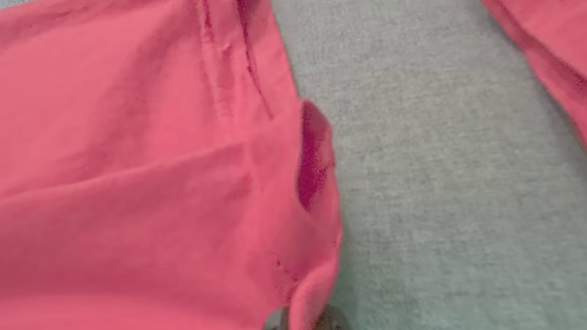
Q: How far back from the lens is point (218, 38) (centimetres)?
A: 20.1 centimetres
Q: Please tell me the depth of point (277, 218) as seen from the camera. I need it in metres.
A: 0.108 metres
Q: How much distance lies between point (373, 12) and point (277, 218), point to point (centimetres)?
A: 12.8 centimetres
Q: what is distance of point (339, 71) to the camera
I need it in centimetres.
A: 18.1 centimetres
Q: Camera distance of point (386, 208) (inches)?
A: 5.1 inches
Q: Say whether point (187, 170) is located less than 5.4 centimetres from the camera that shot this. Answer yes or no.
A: no
